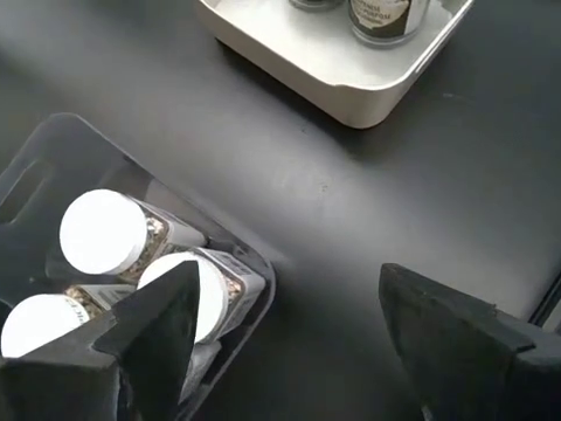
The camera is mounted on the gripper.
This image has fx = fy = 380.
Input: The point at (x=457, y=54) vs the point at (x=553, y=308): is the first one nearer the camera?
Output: Nope
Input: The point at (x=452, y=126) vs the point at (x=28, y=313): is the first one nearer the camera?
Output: Nope
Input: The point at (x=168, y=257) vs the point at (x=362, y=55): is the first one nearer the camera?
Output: Yep
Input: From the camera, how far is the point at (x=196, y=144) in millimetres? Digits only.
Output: 314
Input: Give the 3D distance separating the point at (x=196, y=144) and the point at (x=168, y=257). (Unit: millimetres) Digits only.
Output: 153
